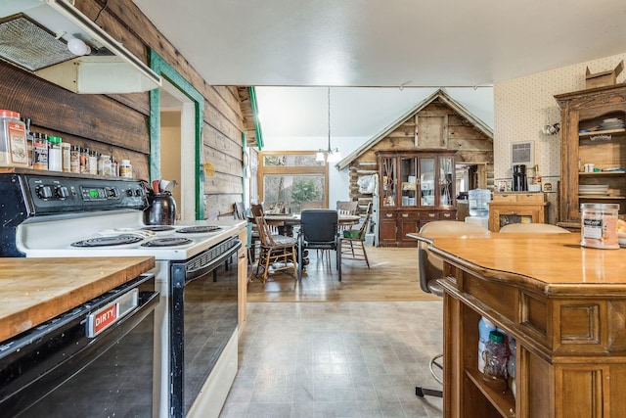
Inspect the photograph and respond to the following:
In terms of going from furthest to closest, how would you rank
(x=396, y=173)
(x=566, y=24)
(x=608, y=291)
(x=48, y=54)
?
(x=396, y=173), (x=566, y=24), (x=48, y=54), (x=608, y=291)

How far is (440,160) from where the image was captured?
653 cm

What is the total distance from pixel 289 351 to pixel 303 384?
38 cm

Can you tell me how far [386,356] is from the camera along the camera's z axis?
2133 millimetres

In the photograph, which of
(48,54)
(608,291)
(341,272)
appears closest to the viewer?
(608,291)

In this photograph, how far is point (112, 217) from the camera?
1541mm

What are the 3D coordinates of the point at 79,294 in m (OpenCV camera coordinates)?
(-0.48, 0.17, 0.64)

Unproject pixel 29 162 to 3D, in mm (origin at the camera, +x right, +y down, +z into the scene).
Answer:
(-1008, -164, 1105)

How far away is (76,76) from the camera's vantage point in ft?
4.56

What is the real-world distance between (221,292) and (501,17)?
2.67 metres

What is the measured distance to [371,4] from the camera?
208cm

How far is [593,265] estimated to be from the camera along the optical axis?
2.81 feet

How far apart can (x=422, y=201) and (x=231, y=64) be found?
16.0 ft

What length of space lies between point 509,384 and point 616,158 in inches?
128

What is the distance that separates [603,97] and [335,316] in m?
3.22

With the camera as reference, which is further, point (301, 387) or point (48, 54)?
point (301, 387)

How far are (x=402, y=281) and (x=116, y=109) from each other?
3.47 meters

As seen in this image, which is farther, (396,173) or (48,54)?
(396,173)

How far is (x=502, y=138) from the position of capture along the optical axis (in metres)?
3.73

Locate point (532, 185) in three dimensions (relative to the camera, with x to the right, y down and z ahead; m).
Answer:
(2.44, -0.26, 3.46)

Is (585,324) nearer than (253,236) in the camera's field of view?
Yes

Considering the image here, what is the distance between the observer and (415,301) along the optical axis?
10.6 feet

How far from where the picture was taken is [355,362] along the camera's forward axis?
6.73ft
